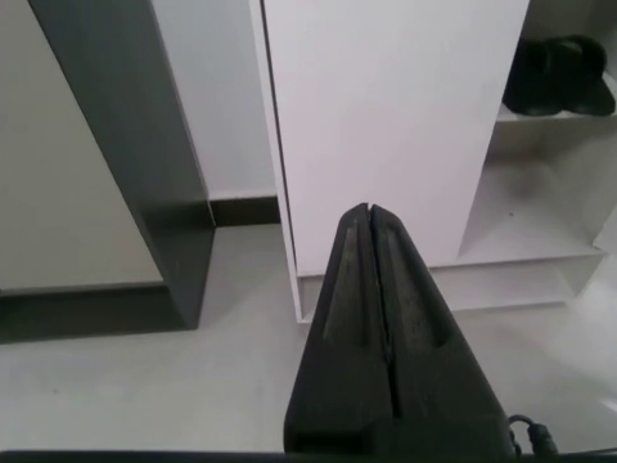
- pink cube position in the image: not visible
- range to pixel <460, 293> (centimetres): 66.1
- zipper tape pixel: zipper tape not visible
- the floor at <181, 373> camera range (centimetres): 62.5
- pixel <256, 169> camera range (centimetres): 75.8
